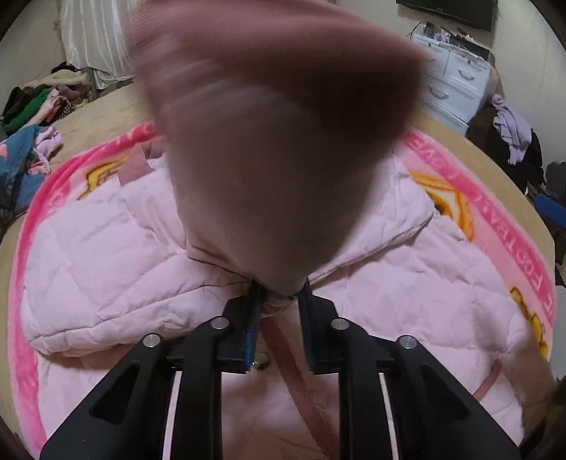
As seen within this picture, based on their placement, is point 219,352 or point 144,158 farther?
point 144,158

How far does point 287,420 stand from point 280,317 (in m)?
0.082

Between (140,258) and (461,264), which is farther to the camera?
(461,264)

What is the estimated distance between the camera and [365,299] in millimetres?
173

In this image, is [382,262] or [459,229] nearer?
[382,262]

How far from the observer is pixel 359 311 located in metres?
0.166

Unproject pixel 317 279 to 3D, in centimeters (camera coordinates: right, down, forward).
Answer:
(2.8, 4.0, 17.7)

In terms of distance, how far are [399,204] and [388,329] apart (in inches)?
4.91

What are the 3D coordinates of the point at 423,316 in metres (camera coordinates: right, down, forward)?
(0.123, 0.076, 0.158)

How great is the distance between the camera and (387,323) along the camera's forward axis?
157 mm

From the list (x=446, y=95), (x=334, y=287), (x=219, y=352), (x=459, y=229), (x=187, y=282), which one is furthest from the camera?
(x=446, y=95)

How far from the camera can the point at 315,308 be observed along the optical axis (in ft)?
0.285

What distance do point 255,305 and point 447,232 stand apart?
0.773 feet

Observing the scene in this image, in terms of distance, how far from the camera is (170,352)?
6.1 cm

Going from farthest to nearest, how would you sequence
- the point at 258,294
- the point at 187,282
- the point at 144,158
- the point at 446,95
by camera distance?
the point at 446,95, the point at 144,158, the point at 187,282, the point at 258,294

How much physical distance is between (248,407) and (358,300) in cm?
12.1

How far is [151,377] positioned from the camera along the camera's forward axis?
4.6 centimetres

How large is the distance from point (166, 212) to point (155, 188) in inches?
1.54

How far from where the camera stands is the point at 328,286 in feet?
0.599

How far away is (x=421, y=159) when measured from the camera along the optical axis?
0.356m

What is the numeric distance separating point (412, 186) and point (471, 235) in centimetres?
14.0

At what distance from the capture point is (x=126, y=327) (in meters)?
0.107

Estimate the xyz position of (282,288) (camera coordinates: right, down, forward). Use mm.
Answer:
(0, 26, 97)
